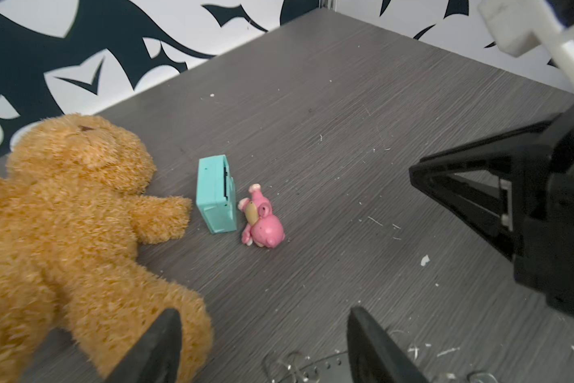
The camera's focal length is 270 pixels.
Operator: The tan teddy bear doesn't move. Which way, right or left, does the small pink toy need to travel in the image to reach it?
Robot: left
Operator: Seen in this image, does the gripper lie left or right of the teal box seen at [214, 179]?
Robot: right
